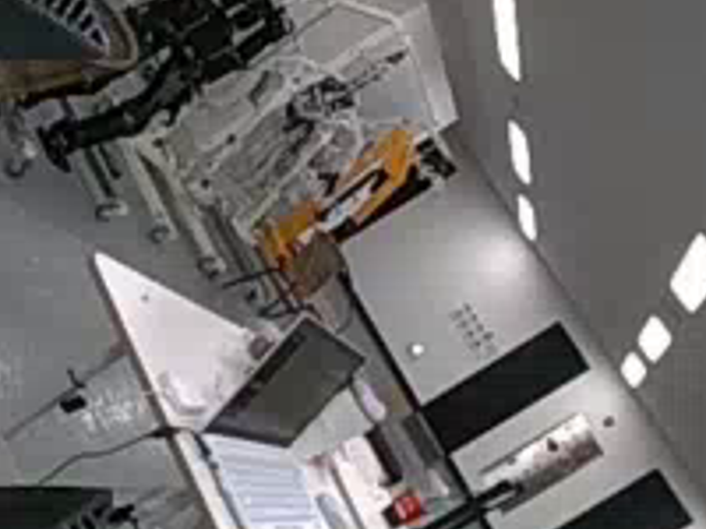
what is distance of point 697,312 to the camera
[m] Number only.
5.52

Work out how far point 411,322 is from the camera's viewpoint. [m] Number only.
8.82

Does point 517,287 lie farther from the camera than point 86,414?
Yes

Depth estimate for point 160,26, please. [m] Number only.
3.14

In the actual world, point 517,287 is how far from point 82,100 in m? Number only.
6.06

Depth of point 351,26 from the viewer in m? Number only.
6.29

